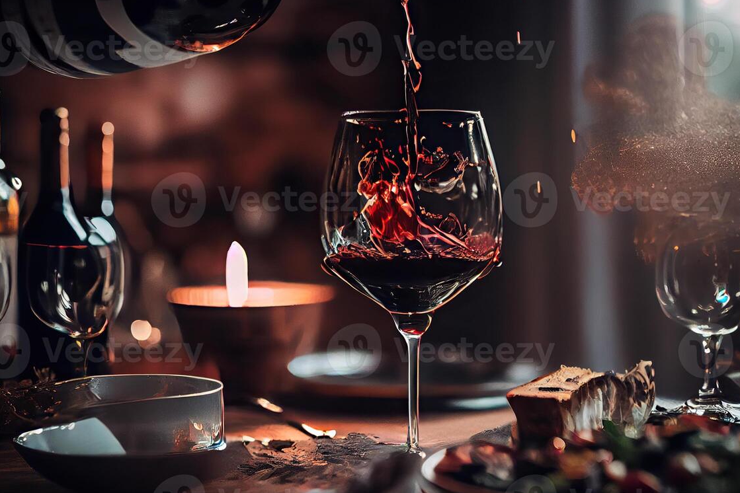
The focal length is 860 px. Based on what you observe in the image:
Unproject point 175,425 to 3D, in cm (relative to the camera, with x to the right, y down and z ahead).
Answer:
(-13, 12, 56)

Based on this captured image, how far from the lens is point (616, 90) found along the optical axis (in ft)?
3.84

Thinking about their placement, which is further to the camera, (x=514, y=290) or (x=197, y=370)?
(x=514, y=290)

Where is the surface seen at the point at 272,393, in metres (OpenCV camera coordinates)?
(-0.09, 0.13, 0.78)

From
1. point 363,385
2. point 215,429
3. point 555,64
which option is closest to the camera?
point 215,429

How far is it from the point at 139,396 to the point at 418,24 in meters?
1.23

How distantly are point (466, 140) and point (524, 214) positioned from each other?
0.92 m

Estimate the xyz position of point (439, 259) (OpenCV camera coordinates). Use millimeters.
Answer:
(50, 9, 614)

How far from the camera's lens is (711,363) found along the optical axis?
80 centimetres

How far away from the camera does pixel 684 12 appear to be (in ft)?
3.94

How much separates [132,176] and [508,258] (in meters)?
0.76

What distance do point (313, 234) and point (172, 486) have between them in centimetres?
137

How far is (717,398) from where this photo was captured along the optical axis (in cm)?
75

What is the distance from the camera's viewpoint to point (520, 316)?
1.56 m

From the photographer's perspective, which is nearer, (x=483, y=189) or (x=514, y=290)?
(x=483, y=189)

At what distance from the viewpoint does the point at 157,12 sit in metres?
0.74

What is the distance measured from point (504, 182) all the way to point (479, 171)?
0.95 m

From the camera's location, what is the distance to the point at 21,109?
1166 millimetres

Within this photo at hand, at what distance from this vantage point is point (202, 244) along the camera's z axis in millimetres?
1849

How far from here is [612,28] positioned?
1.31 meters

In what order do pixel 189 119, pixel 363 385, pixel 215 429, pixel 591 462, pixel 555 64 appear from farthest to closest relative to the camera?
pixel 189 119
pixel 555 64
pixel 363 385
pixel 215 429
pixel 591 462

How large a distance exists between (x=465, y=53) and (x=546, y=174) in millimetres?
278
